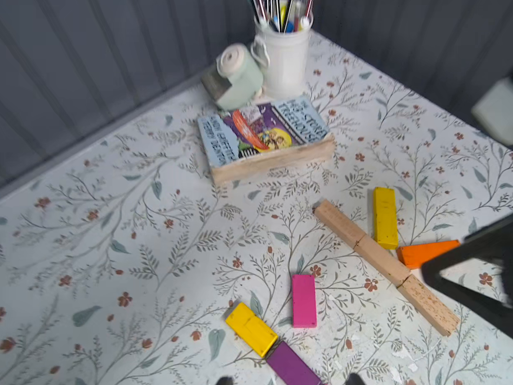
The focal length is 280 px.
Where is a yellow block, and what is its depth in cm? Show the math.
Position in the image: (252, 329)
Opposite edges: (233, 311), (270, 347)
Size in the image = sqrt((270 - 233)^2 + (347 - 311)^2) = 52 px
True size: about 5.9 cm
Distance from the camera = focal length * true size / size in the image = 280 * 5.9 / 52 = 31.8 cm
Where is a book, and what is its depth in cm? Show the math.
Position in the image: (258, 138)
Opposite edges: (205, 151), (325, 123)
Size in the image = sqrt((325 - 205)^2 + (151 - 123)^2) = 123 px
True size: about 19.6 cm
Distance from the camera = focal length * true size / size in the image = 280 * 19.6 / 123 = 44.6 cm
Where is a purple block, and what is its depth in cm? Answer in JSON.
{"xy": [294, 371], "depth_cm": 31.1}
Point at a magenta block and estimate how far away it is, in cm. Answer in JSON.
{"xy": [305, 314], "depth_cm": 34.0}
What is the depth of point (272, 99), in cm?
50.5
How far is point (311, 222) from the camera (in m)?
0.413
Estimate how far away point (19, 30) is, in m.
0.343
